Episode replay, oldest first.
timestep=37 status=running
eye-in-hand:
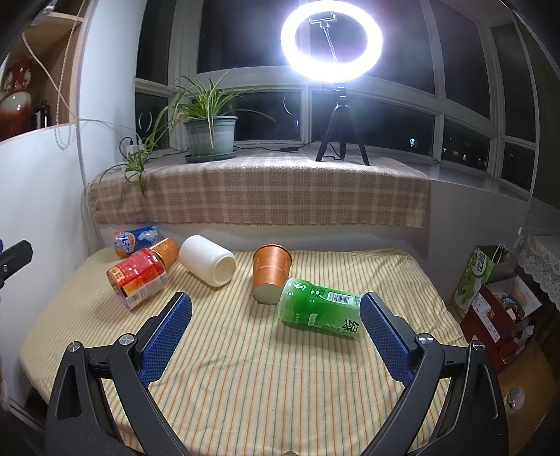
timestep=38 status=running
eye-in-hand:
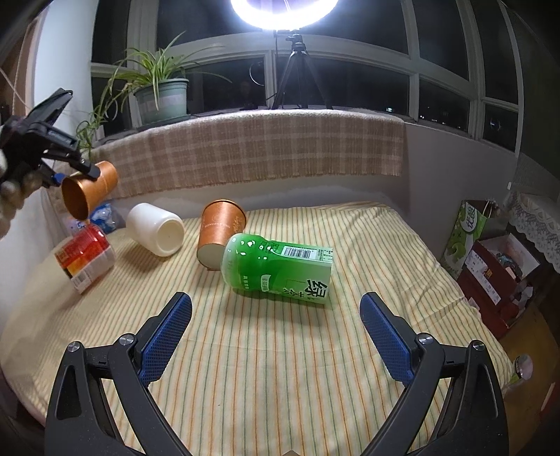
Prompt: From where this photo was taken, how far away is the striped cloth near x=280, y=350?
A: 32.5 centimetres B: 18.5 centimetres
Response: B

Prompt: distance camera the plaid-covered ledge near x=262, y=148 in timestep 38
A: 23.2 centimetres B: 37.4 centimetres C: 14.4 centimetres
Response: B

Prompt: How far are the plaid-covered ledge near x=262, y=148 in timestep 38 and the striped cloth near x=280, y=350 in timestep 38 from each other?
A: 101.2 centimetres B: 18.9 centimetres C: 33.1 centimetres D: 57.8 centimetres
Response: C

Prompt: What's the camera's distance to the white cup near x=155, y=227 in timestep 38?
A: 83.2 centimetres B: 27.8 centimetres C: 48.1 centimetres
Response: B

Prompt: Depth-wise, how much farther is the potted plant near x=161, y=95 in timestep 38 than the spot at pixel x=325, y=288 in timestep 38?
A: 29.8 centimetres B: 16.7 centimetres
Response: B

